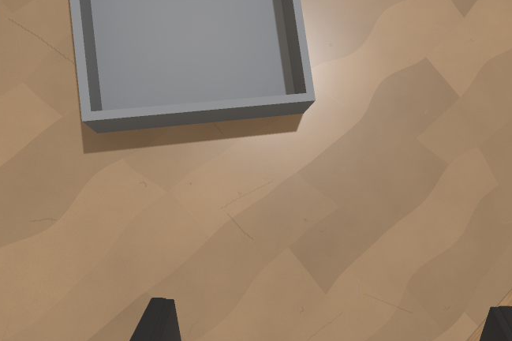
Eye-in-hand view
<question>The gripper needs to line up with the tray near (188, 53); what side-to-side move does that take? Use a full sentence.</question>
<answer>To be in line with the tray, the fingertips should slide 7.1 centimeters left.</answer>
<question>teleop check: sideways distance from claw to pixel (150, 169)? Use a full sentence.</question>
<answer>Centering the tool tip on pixel (150, 169) calls for a sideways translation of 8.8 centimeters left.</answer>
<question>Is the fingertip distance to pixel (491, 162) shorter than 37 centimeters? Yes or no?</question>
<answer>Yes.</answer>
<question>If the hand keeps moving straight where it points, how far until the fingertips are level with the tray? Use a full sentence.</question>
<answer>Moving straight along its axis, the tool tip reaches the level of the tray after 14.5 centimeters.</answer>
